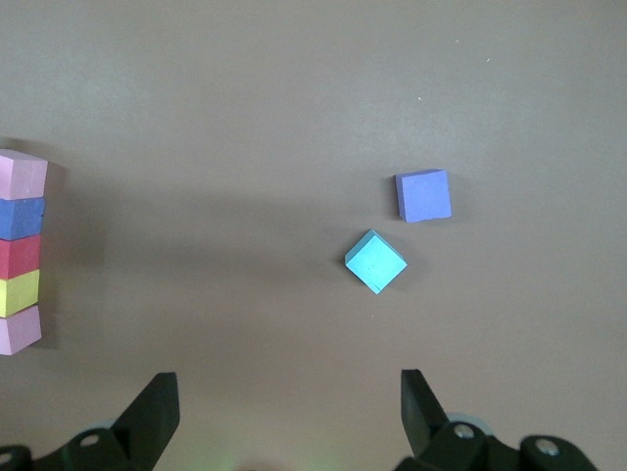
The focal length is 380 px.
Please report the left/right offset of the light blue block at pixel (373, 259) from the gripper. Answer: Right: 9.3 centimeters.
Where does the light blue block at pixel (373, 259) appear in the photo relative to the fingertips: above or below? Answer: Above.
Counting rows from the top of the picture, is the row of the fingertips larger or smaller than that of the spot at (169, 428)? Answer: Smaller.
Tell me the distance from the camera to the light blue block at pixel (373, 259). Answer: 51.7 centimeters.
